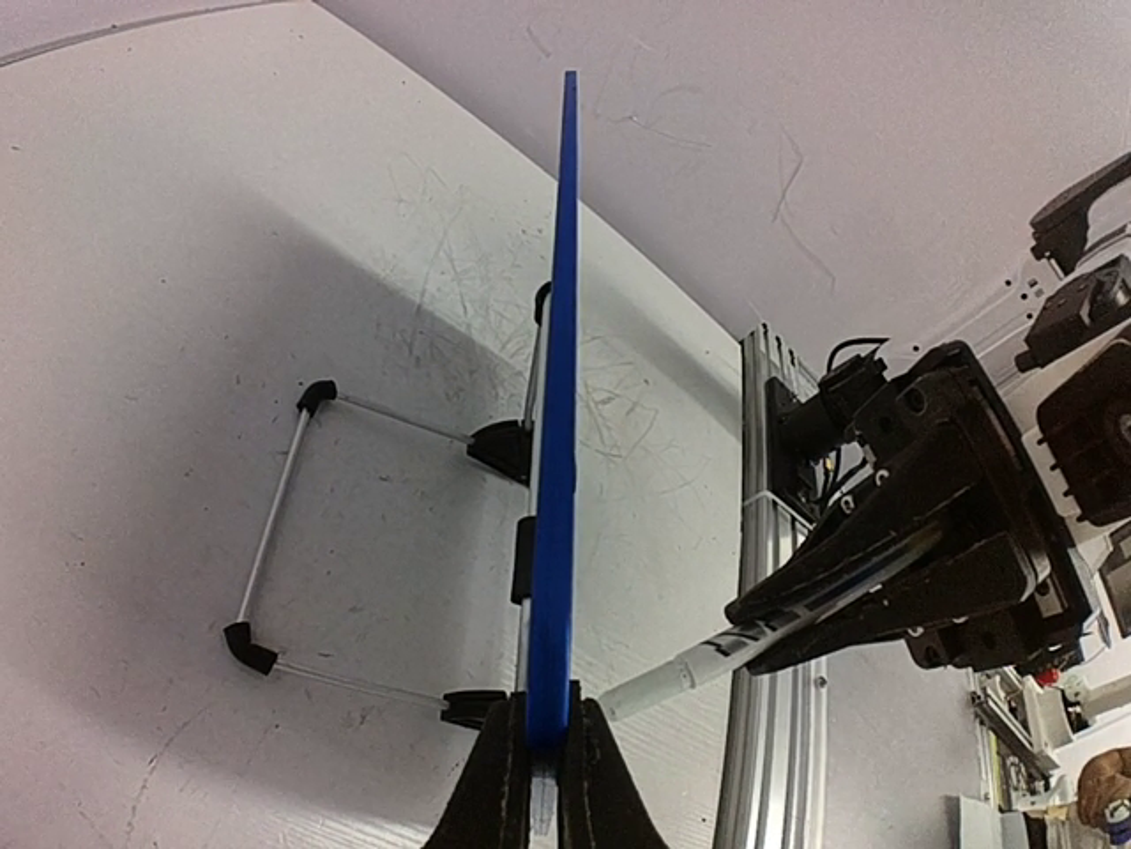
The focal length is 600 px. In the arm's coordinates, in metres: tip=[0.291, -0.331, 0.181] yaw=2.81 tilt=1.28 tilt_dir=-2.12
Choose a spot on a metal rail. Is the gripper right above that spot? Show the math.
Metal rail: pixel (778, 745)
Where the gripper would land: (300, 789)
Error right in the picture ≈ 0.315 m
Error up in the picture ≈ 0.055 m
Picture right, in the arm's axes = (cos(yaw), sin(yaw)) = (cos(2.81), sin(2.81)) = (-0.946, 0.326)
Picture up, in the arm's axes = (-sin(yaw), cos(yaw)) = (-0.326, -0.946)
Move = error right * picture right + error up * picture up = 0.315 * (-0.946, 0.326) + 0.055 * (-0.326, -0.946) = (-0.316, 0.051) m
Target = tip + move = (0.291, -0.331) + (-0.316, 0.051) = (-0.025, -0.280) m
Distance to move = sqrt((-0.316)^2 + 0.051^2) = 0.320 m
Lined up (within 0.02 m)? 0.320 >= 0.02, so no
